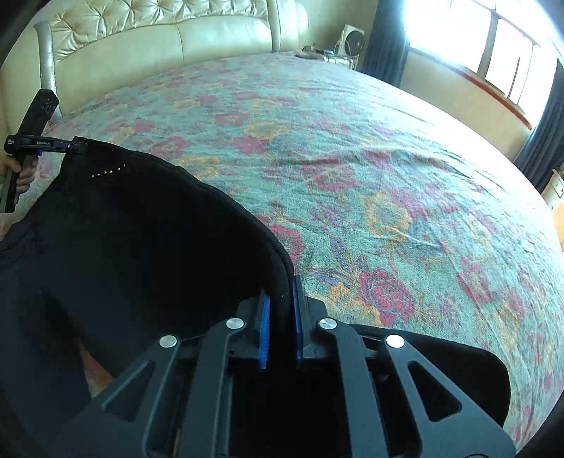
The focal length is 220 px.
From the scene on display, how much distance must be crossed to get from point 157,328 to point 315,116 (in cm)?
44.4

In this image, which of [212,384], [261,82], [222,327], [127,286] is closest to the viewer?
[212,384]

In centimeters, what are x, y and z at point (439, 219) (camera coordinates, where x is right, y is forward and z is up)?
(22.5, 24.6, 1.1)

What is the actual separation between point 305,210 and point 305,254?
0.188ft

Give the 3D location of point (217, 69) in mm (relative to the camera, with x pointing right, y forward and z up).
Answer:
(-253, 681, 637)

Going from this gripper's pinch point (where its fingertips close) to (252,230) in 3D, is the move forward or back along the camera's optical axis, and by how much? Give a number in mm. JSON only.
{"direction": "forward", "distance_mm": 29}

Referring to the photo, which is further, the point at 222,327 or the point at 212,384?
the point at 222,327

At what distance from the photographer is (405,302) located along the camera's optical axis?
17.2 centimetres

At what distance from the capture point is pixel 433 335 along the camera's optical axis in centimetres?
14.8

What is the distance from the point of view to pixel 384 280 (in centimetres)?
18.8

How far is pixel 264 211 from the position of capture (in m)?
0.231

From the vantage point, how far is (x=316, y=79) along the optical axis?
659 mm

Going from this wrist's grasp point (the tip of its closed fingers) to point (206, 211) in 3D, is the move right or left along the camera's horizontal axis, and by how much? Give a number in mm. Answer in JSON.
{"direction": "left", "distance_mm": 64}

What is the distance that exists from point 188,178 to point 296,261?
0.128 meters

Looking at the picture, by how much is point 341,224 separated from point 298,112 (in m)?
0.302

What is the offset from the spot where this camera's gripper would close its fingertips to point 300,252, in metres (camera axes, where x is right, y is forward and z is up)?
(0.019, 0.074, 0.013)

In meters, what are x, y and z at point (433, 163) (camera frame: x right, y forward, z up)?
(0.314, 0.347, 0.131)

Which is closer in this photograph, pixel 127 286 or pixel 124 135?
pixel 127 286

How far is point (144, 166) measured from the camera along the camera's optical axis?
7.89 inches

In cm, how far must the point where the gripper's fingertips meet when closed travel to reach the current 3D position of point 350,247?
10.9

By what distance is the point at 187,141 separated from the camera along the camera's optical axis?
315 millimetres

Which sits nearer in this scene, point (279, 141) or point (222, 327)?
point (222, 327)

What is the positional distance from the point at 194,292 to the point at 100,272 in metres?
0.114

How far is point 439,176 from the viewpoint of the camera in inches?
12.59

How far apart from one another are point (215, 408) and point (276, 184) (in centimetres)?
24.4

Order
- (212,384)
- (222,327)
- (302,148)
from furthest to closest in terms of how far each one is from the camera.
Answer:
(302,148), (222,327), (212,384)

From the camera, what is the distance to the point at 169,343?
0.204 feet
